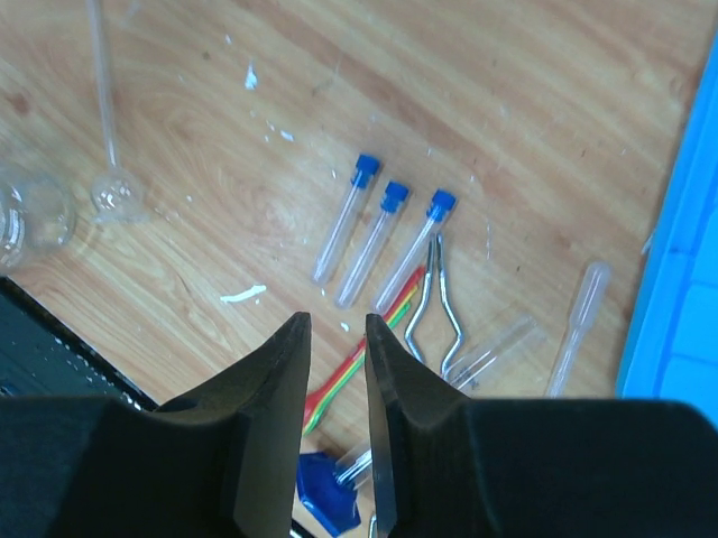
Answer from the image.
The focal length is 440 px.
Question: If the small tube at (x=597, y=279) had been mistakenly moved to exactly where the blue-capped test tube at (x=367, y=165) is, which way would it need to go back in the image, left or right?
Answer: Right

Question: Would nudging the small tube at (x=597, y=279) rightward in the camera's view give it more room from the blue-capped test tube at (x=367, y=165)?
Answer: Yes

